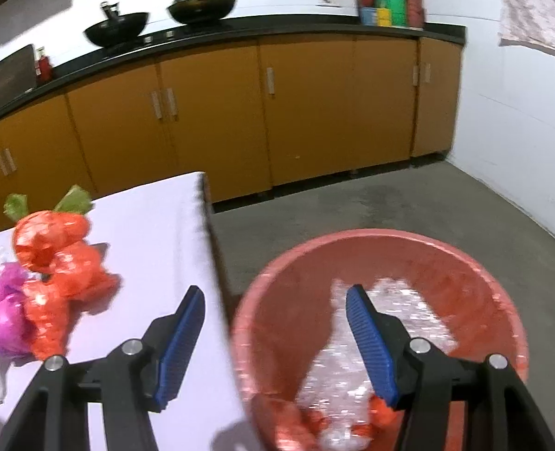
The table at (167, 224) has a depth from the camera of 0.353 metres.
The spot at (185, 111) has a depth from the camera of 0.965 metres.
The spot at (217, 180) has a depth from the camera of 1.169 metres.
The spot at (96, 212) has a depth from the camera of 0.401 metres.
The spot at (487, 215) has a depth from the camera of 1.079 metres.
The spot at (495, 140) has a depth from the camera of 1.129 metres.
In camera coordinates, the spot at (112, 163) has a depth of 0.975 metres.
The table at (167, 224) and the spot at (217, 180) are 0.844 metres apart.
